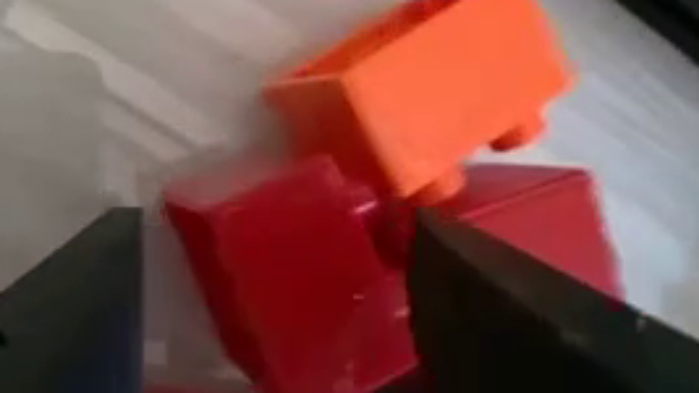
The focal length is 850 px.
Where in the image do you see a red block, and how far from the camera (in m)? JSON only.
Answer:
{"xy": [304, 279], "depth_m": 0.115}

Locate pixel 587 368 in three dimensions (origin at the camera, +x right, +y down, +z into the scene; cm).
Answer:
(1.8, 1.3, 7.3)

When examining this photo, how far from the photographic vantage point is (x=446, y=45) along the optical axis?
0.393 ft

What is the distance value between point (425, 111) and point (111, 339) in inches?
2.17

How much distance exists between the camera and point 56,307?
75 mm

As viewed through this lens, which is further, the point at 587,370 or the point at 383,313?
the point at 383,313

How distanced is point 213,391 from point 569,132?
0.079 m

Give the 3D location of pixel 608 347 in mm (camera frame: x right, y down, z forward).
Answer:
(20, 12, 76)

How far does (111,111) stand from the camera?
13.3 centimetres

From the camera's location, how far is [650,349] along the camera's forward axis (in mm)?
76

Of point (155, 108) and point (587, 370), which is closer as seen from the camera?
point (587, 370)

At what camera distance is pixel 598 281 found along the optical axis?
13.2 cm

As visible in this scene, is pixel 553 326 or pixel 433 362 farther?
pixel 433 362

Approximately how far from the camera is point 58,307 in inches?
2.96

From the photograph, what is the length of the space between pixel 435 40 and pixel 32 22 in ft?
0.204

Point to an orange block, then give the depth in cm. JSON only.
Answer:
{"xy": [422, 79], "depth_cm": 11.9}

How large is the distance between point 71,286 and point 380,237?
50 millimetres

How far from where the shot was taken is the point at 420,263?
10.6cm

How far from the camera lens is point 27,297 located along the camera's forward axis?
0.251ft
